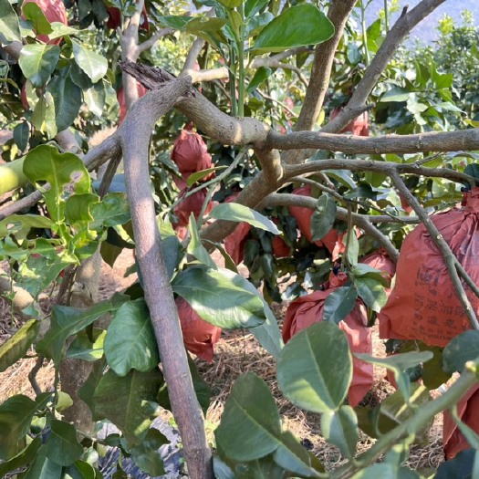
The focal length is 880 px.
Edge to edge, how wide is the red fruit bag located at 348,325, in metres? 0.221 metres.
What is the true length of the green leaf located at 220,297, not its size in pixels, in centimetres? 13.1 centimetres.
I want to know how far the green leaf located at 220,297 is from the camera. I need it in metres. 1.179 metres.
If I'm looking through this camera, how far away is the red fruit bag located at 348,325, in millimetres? 2251 millimetres.
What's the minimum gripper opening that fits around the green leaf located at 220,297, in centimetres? 7.3 centimetres.
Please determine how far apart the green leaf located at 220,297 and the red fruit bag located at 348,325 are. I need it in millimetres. 1122 millimetres.
